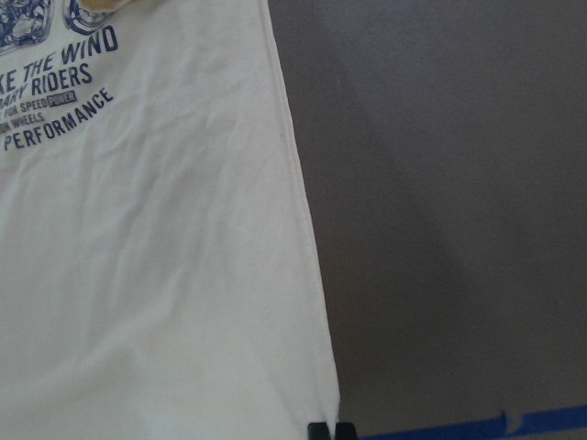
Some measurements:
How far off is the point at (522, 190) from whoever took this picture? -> 230 mm
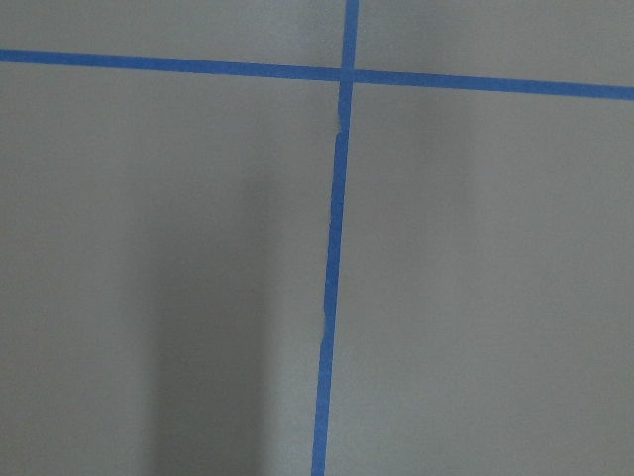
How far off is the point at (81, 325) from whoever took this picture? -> 354 mm
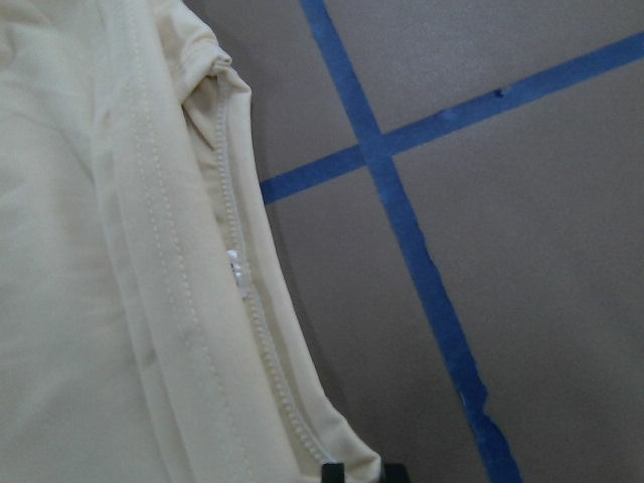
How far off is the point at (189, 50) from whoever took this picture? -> 200 mm
